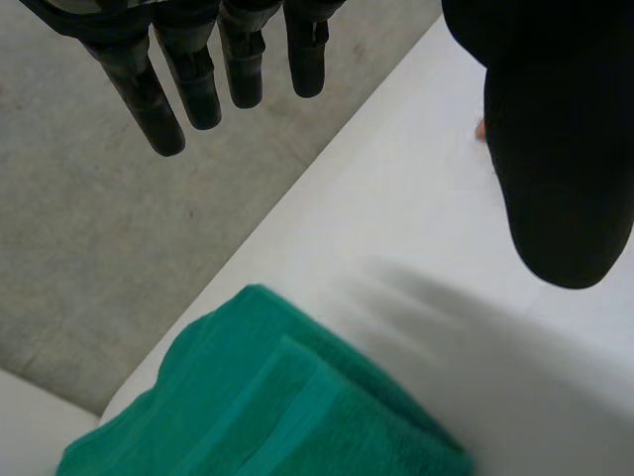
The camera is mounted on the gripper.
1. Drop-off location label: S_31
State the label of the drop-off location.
The drop-off location label is S_31.
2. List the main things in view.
A green towel, a white tabletop, a grey floor and the black fingers of a robot hand are in view.
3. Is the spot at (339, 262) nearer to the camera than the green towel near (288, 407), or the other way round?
green towel near (288, 407)
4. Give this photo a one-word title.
Towel
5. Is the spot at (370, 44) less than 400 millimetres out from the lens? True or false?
False
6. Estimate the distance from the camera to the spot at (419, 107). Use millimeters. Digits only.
495
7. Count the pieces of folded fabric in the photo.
There is one piece of folded fabric.
